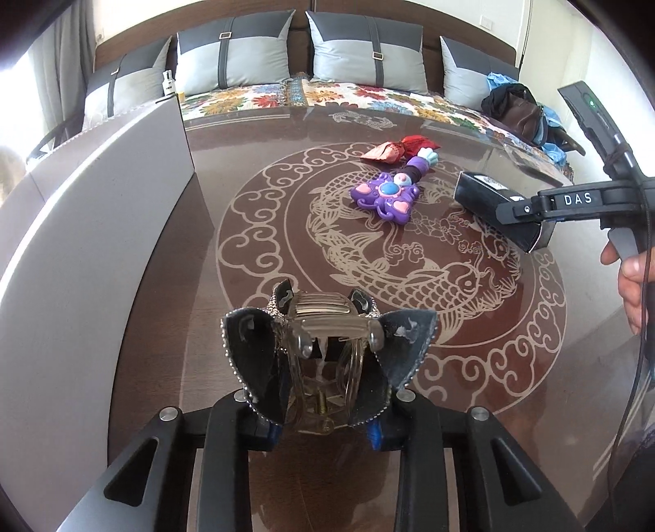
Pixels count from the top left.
In this photo, of the spot at <392, 274> and the spot at <219, 419>, the more distant one is the spot at <392, 274>.
The estimated depth of the spot at <143, 216> from the camera is 6.2 in.
Relative to the camera, the spot at <252, 137> is deeper than the spot at <240, 384> by 6.8 in.
distance from the spot at <143, 216> to the spot at <252, 137> is roughly 8.3 in
A string stretched from the spot at <392, 274> to the spot at <219, 419> would measure 5.7 in.
As for the spot at <162, 391> and the spot at <349, 110>, the farther away is the spot at <349, 110>.
